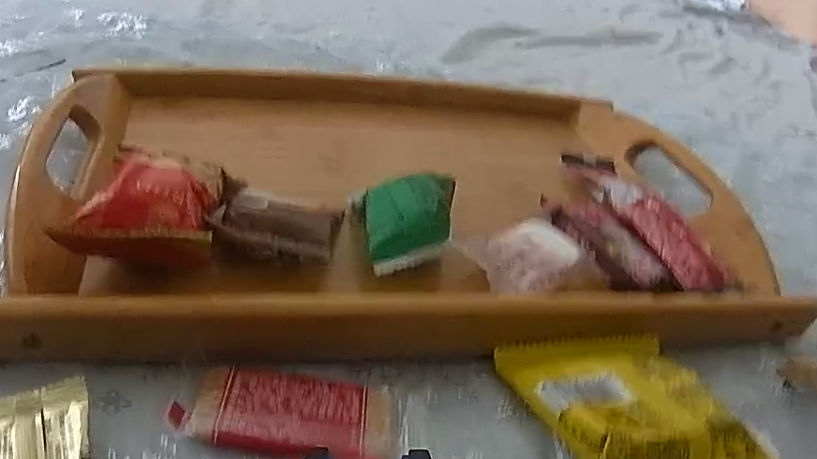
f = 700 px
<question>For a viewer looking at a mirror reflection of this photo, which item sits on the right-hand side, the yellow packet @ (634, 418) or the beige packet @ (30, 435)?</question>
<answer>the beige packet</answer>
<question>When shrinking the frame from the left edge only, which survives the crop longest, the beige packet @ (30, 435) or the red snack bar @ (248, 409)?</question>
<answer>the red snack bar</answer>
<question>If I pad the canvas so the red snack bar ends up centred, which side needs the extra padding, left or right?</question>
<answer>left</answer>
